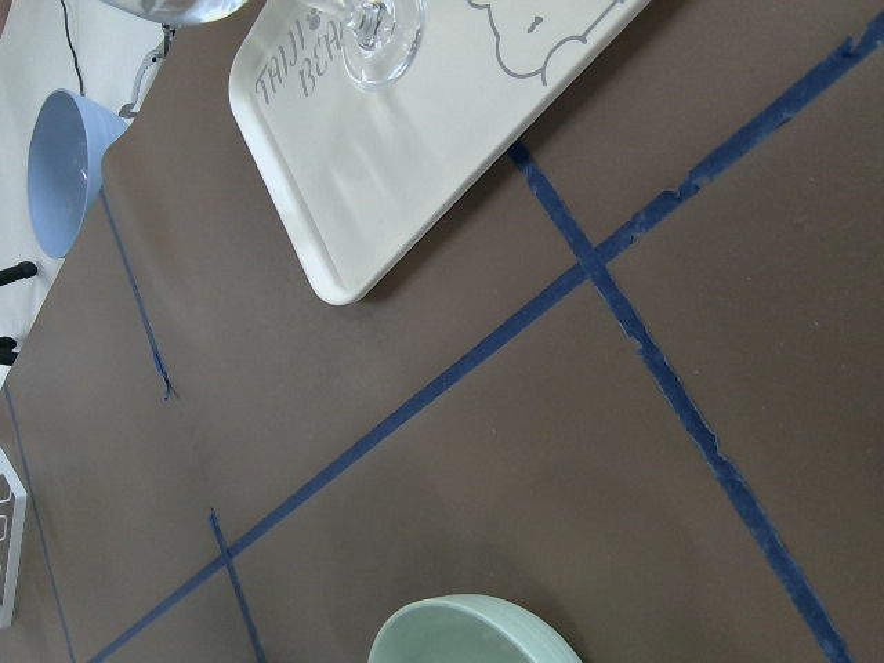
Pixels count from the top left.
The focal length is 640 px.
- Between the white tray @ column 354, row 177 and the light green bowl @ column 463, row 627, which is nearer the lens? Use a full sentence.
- Looking at the light green bowl @ column 463, row 627 and the white tray @ column 354, row 177, what sits nearer the lens is the light green bowl.
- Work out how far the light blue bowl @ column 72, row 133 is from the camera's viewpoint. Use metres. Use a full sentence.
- The distance between the lens and the light blue bowl @ column 72, row 133 is 0.783 m.
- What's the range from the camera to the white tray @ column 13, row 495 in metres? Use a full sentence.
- The camera is separated from the white tray @ column 13, row 495 by 0.847 m.
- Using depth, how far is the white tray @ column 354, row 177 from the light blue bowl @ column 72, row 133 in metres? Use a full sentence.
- The Euclidean distance from the white tray @ column 354, row 177 to the light blue bowl @ column 72, row 133 measures 0.563 m.
